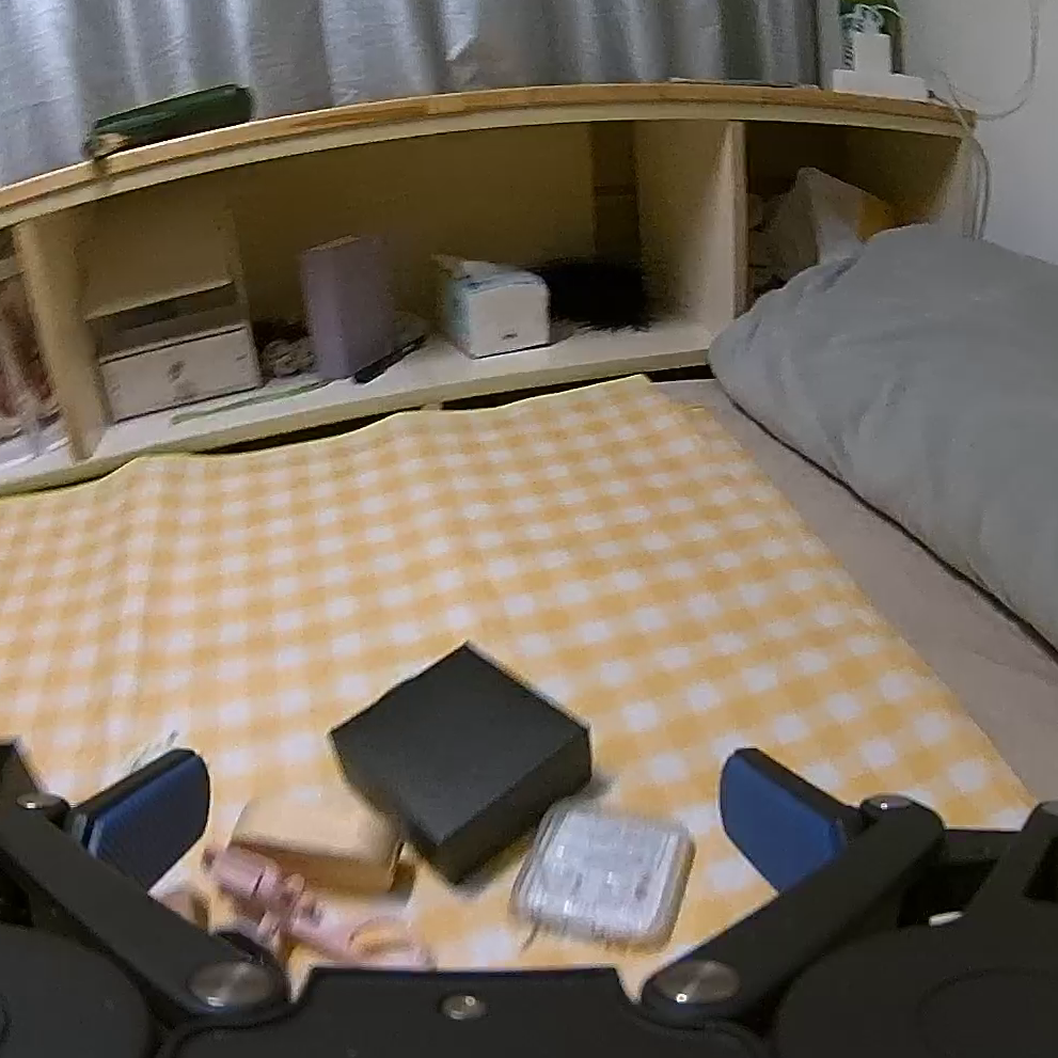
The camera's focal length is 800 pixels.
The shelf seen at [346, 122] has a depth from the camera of 61.3cm.
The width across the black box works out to 10.2cm.
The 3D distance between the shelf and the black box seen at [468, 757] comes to 54.1cm.
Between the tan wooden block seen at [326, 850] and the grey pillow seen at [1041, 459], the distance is 51.8cm.
